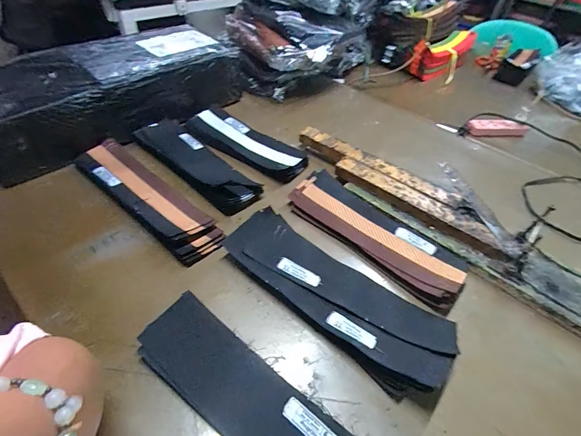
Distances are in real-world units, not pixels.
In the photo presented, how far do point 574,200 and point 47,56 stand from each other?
3.589ft

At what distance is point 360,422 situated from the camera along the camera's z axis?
34.6cm

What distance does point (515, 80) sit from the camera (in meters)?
1.088

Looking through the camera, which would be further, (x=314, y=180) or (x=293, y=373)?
(x=314, y=180)

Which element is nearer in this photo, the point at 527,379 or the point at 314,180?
the point at 527,379

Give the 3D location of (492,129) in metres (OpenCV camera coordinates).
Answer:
(0.510, -0.224, 0.807)

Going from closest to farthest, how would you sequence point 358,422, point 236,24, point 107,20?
point 358,422 < point 236,24 < point 107,20

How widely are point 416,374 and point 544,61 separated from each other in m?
1.179

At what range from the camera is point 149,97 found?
64.3 centimetres

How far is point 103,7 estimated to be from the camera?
1558mm

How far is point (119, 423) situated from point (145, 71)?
582mm

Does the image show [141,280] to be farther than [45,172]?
No

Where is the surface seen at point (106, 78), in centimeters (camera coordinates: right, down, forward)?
(-35.1, -26.6, 60.8)

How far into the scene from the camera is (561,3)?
1846 millimetres

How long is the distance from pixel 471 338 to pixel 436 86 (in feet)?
2.894

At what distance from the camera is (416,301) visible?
45.4cm

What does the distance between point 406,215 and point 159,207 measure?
0.416 m

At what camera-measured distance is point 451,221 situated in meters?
0.512

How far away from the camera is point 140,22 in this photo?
1.445 meters

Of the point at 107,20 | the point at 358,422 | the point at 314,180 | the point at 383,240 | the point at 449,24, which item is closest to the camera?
the point at 358,422

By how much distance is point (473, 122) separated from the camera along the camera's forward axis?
31.66 inches

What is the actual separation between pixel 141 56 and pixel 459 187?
27.26 inches

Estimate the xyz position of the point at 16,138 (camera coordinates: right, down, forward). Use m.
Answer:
(-0.458, -0.133, 0.534)
